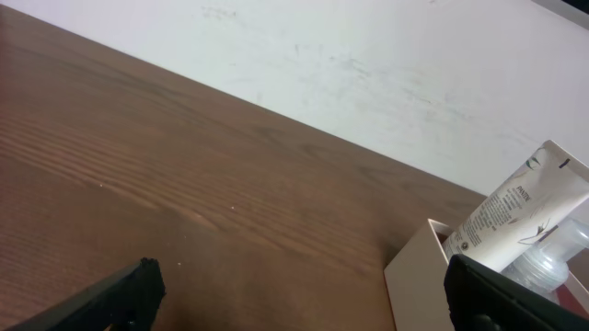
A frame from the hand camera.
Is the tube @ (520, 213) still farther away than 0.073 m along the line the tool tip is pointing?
Yes
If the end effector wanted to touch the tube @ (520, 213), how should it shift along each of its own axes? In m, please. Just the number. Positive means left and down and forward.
-0.175, 0.063, 0.121
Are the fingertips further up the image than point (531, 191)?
No
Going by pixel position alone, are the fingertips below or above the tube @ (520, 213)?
Below
